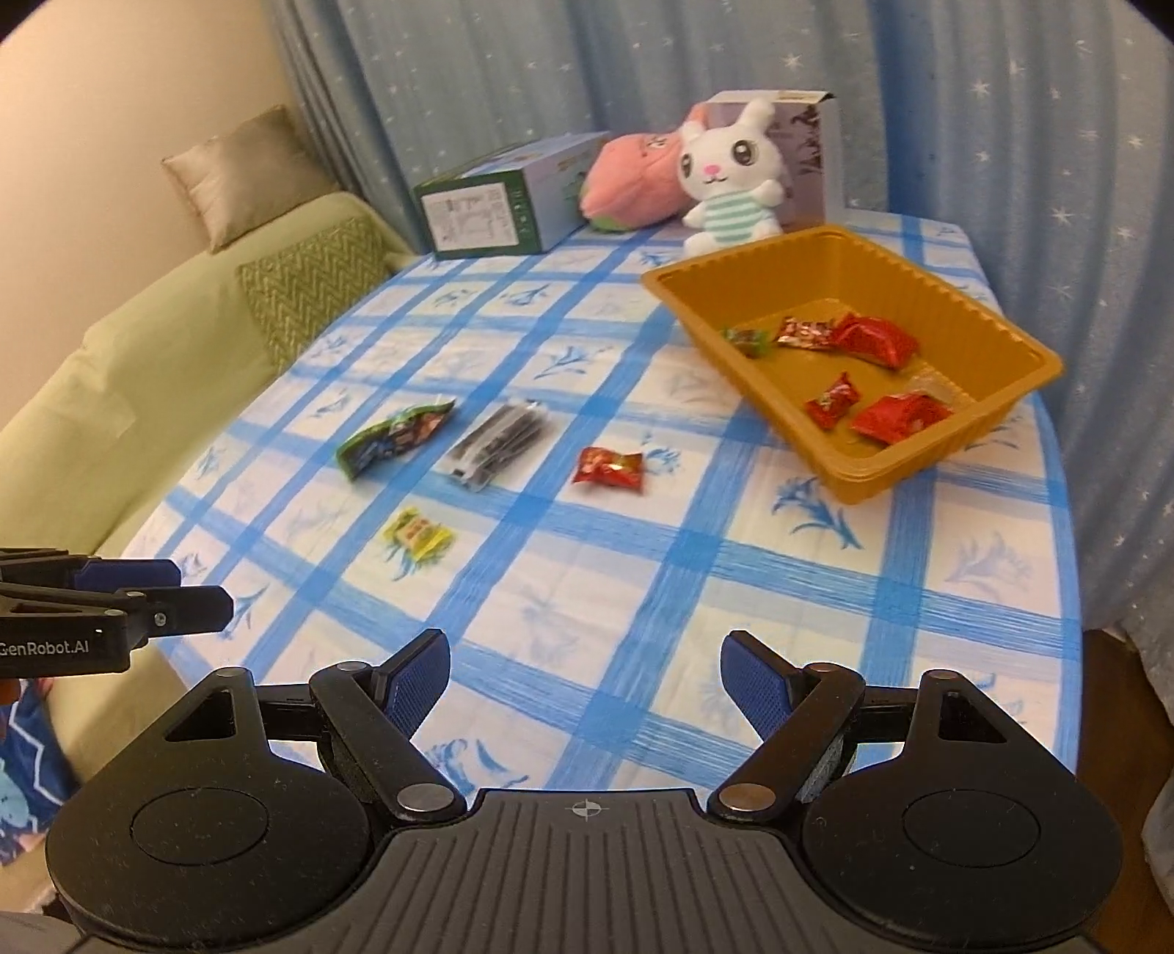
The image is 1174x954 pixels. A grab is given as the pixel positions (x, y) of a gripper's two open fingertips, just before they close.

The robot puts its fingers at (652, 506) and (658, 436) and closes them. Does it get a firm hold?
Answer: No

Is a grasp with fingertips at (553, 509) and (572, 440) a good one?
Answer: No

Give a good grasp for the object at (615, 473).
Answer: [[604, 514], [615, 434]]

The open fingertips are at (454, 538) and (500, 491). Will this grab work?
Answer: No

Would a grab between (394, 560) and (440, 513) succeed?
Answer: Yes

